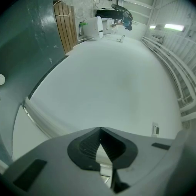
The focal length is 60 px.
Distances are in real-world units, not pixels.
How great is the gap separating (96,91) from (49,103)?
0.493m

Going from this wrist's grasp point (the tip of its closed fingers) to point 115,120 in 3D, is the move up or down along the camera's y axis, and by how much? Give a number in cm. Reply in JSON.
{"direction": "down", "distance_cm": 12.2}

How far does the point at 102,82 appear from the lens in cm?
58.6

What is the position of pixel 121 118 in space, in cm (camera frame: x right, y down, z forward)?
(18.8, 16.1, 42.6)

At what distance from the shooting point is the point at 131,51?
3.554 feet

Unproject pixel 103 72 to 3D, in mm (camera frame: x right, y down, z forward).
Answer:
(61, -311, 657)

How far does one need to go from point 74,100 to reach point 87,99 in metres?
0.117

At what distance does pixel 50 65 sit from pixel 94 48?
36.76 inches

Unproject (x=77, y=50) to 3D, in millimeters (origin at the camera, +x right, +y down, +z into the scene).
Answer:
(-428, -1001, 990)

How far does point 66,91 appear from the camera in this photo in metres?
0.534

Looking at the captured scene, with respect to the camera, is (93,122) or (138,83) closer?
(93,122)

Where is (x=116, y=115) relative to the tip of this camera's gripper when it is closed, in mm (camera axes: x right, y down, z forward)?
(134, 87, 326)

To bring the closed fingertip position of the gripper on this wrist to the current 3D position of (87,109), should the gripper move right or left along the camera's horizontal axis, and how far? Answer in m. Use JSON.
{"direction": "left", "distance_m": 0.099}

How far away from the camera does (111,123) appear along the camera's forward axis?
1.341 feet

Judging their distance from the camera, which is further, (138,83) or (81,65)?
(81,65)

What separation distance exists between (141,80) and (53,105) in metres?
1.019

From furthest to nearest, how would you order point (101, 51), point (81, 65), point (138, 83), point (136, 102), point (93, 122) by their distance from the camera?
point (101, 51), point (81, 65), point (138, 83), point (136, 102), point (93, 122)

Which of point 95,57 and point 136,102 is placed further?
point 95,57

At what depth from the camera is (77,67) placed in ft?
2.301

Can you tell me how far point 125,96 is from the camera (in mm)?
510

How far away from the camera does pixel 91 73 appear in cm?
64.6

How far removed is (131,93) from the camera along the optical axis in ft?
1.743

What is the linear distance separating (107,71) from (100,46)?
1003 mm

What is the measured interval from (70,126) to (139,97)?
0.678 meters

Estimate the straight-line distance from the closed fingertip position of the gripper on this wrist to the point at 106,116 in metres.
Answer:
0.342

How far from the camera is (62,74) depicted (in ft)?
2.119

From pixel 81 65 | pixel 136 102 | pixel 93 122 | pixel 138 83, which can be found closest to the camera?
pixel 93 122
